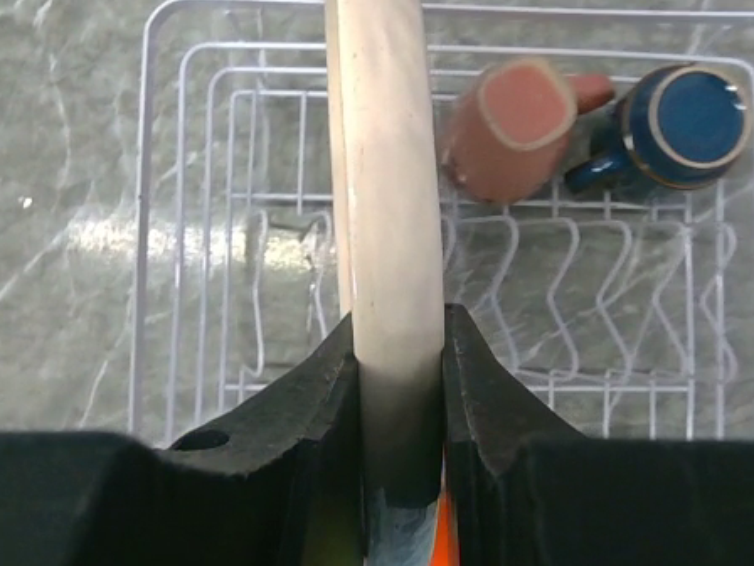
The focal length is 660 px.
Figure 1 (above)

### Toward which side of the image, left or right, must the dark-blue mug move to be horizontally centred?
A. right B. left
B

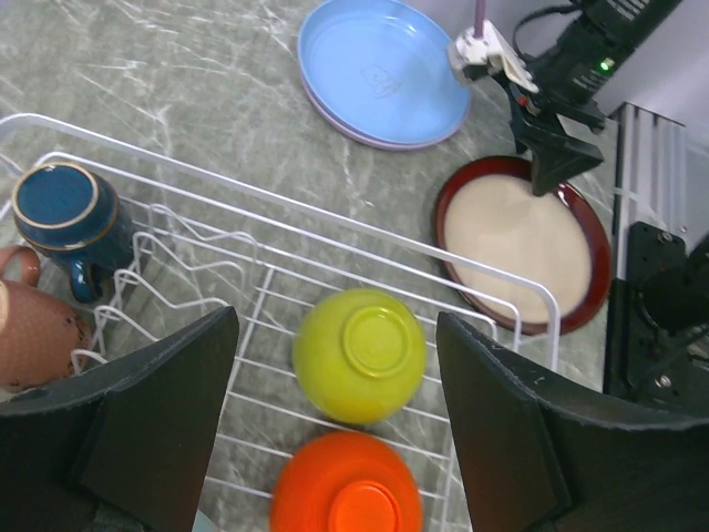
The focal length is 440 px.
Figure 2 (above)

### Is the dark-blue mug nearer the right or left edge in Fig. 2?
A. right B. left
B

